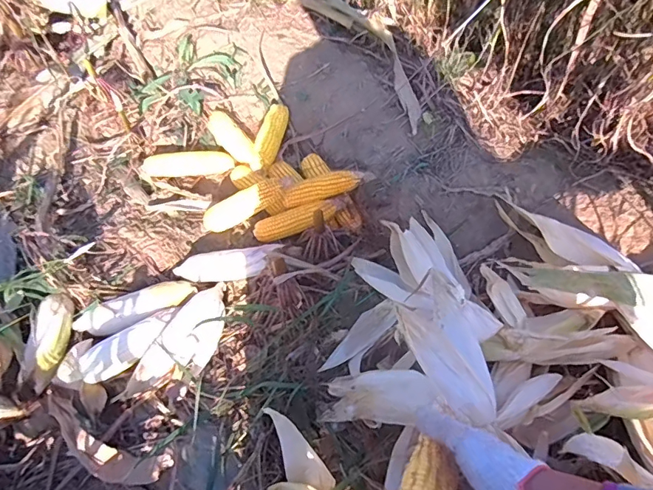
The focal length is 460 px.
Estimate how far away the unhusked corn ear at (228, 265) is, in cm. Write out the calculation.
Edges: (172, 272), (284, 245)
Real span ≈ 22.2 cm
Span in the image = √((284 − 172)² + (272 − 245)²) = 115 px
Depth = focal length × real span / span in the image = 460 × 22.2 / 115 = 88.8 cm
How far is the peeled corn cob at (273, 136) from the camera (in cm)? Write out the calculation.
Edges: (285, 105), (262, 168)
Real span ≈ 15.1 cm
Span in the image = √((285 − 262)² + (168 − 105)²) = 67 px
Depth = focal length × real span / span in the image = 460 × 15.1 / 67 = 103.7 cm
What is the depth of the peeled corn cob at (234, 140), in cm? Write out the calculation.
Edges: (209, 115), (260, 169)
Real span ≈ 17.3 cm
Span in the image = √((260 − 209)² + (169 − 115)²) = 74 px
Depth = focal length × real span / span in the image = 460 × 17.3 / 74 = 107.5 cm
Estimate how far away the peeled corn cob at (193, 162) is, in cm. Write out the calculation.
Edges: (141, 165), (235, 162)
Real span ≈ 21.8 cm
Span in the image = √((235 − 141)² + (165 − 162)²) = 94 px
Depth = focal length × real span / span in the image = 460 × 21.8 / 94 = 106.7 cm
